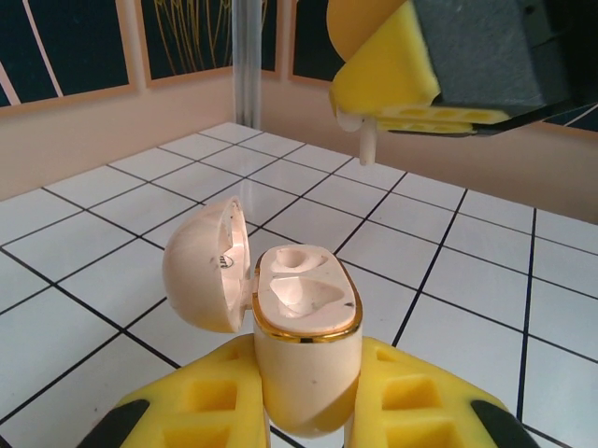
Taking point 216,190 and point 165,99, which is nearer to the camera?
point 216,190

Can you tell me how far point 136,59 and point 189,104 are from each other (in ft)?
0.437

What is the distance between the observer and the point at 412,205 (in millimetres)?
534

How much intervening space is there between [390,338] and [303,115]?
0.557 m

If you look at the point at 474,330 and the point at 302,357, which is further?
the point at 474,330

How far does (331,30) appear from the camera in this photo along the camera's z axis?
0.669m

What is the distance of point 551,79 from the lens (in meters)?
0.123

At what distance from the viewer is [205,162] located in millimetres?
611

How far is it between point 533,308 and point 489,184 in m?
0.321

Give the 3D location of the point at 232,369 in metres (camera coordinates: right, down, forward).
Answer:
(-0.013, 0.028, 0.073)

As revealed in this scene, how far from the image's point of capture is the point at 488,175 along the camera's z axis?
2.065 feet

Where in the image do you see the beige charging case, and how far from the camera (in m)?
[304,322], 0.068 m

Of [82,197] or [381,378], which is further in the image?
[82,197]

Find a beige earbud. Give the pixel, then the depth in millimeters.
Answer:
(366, 140), 149 millimeters

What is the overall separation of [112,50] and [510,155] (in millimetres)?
637

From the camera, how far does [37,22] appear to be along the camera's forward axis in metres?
0.443

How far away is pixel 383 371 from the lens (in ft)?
0.236

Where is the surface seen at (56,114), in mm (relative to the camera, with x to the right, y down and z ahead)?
(-324, -151, 493)

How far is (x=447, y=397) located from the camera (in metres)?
0.063
